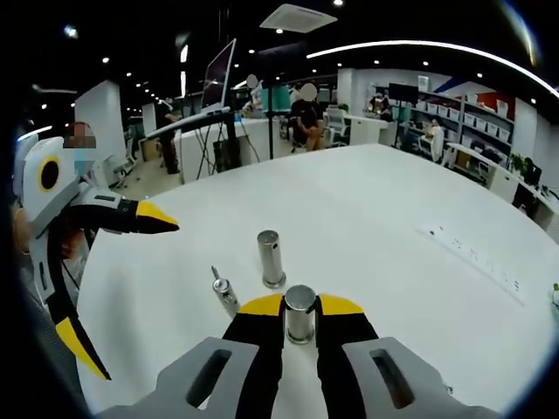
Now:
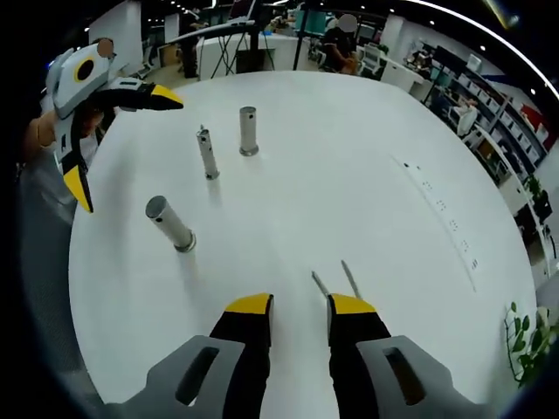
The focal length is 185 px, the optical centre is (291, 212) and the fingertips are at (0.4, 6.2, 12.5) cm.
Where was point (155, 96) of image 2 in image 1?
[142, 217]
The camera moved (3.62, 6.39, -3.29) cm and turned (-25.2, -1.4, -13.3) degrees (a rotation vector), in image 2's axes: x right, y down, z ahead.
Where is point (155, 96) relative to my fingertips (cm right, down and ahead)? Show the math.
Match in image 1: (142, 217)
Lens distortion: too large to triangulate
Depth ≈ 13.7 cm
Right of the camera ≈ -15.6 cm
Down from the camera ≈ -13.4 cm
From the fingertips = (right, down, depth) − fingertips = (-15.6, -13.4, 13.7) − (0.4, 6.2, 12.5) = (-16.0, -19.6, 1.2) cm
If I closed now, would that point be between the fingertips? no
